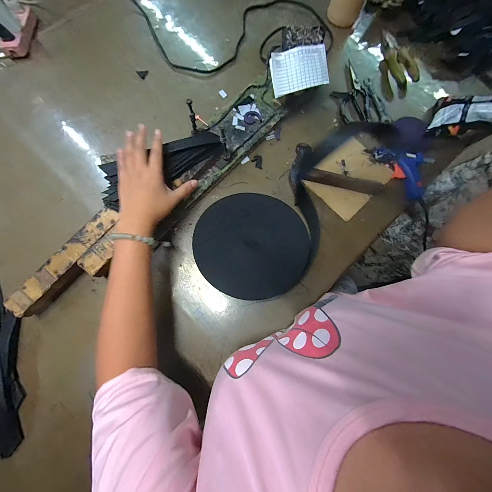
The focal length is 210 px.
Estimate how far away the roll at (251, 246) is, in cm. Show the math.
Endpoints: (192, 246), (310, 246)
Physical size ≈ 21.8 cm
Apparent size = 310 − 192 = 118 px
Distance from the camera = focal length × physical size / apparent size = 210 × 21.8 / 118 = 38.8 cm
